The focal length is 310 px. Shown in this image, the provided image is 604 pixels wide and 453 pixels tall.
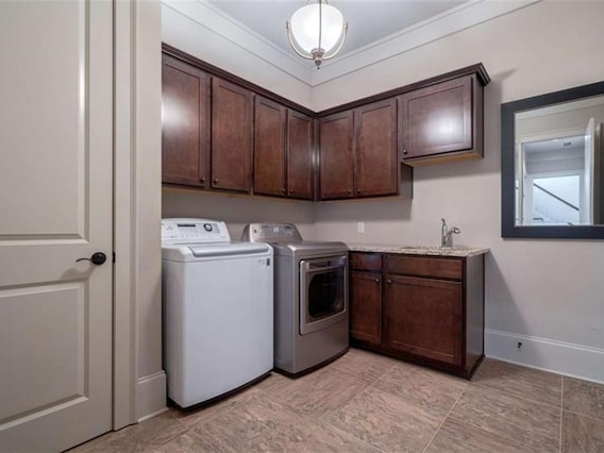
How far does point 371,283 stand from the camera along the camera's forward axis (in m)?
2.59

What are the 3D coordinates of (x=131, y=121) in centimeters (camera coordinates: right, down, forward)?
(-95, -58, 174)

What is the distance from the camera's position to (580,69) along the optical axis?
7.03ft

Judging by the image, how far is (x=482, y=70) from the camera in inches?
91.7

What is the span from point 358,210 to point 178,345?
225 cm

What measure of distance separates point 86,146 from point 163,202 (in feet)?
2.83

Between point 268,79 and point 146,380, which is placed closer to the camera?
point 146,380

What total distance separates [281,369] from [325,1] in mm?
2539

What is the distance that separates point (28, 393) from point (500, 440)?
89.5 inches

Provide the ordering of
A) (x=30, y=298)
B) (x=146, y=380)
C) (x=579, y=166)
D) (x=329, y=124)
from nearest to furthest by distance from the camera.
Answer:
(x=30, y=298), (x=146, y=380), (x=579, y=166), (x=329, y=124)

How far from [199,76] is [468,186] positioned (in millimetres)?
2352

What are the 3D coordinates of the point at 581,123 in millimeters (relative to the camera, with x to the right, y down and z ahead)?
(2007, -737, 2134)

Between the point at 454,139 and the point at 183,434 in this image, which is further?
the point at 454,139

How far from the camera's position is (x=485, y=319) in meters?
2.53

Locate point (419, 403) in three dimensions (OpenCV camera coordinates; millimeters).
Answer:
(724, 1087, 1861)

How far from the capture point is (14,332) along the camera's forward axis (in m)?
1.42

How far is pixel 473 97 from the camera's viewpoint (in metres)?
2.30

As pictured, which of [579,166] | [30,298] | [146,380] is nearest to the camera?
[30,298]

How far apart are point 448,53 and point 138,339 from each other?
3315mm

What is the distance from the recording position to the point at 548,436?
5.04 feet

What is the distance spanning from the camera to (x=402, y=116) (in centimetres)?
266

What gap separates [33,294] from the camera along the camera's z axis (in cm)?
146

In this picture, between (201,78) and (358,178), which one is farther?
(358,178)
